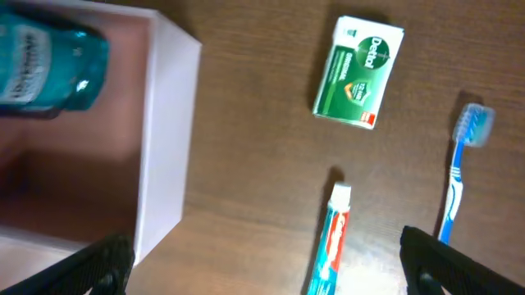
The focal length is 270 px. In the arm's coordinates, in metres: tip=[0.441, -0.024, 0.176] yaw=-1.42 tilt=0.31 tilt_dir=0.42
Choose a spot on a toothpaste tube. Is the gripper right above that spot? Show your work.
Toothpaste tube: pixel (332, 241)
Spot straight below the gripper: (276, 158)
Offset right in the picture ≈ 0.059 m
Offset up in the picture ≈ -0.079 m
Picture right, in the arm's axes = (cos(yaw), sin(yaw)) = (cos(-1.42), sin(-1.42)) = (0.150, -0.989)
Picture up, in the arm's axes = (-sin(yaw), cos(yaw)) = (0.989, 0.150)
Move = offset right * picture right + offset up * picture up = 0.059 * (0.150, -0.989) + (-0.079) * (0.989, 0.150) = (-0.069, -0.070) m
Goal = tip + move = (0.441, -0.024) + (-0.069, -0.070) = (0.372, -0.094) m
Distance to move = sqrt((-0.069)^2 + (-0.070)^2) = 0.098 m
Lined up (within 0.02 m)? 0.098 >= 0.02, so no
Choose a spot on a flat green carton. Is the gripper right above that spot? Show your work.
Flat green carton: pixel (358, 72)
Spot straight below the gripper: (276, 158)
Offset right in the picture ≈ 0.071 m
Offset up in the picture ≈ 0.082 m
Picture right, in the arm's axes = (cos(yaw), sin(yaw)) = (cos(-1.42), sin(-1.42)) = (0.150, -0.989)
Picture up, in the arm's axes = (-sin(yaw), cos(yaw)) = (0.989, 0.150)
Move = offset right * picture right + offset up * picture up = 0.071 * (0.150, -0.989) + 0.082 * (0.989, 0.150) = (0.092, -0.058) m
Goal = tip + move = (0.441, -0.024) + (0.092, -0.058) = (0.533, -0.082) m
Distance to move = sqrt(0.092^2 + (-0.058)^2) = 0.109 m
Lined up (within 0.02 m)? 0.109 >= 0.02, so no
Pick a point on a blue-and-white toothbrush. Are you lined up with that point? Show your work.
Blue-and-white toothbrush: pixel (456, 175)
Spot straight below the gripper: (276, 158)
Offset right in the picture ≈ 0.173 m
Offset up in the picture ≈ -0.011 m
Picture right, in the arm's axes = (cos(yaw), sin(yaw)) = (cos(-1.42), sin(-1.42)) = (0.150, -0.989)
Picture up, in the arm's axes = (-sin(yaw), cos(yaw)) = (0.989, 0.150)
Move = offset right * picture right + offset up * picture up = 0.173 * (0.150, -0.989) + (-0.011) * (0.989, 0.150) = (0.015, -0.173) m
Goal = tip + move = (0.441, -0.024) + (0.015, -0.173) = (0.456, -0.197) m
Distance to move = sqrt(0.015^2 + (-0.173)^2) = 0.174 m
Lined up (within 0.02 m)? 0.174 >= 0.02, so no
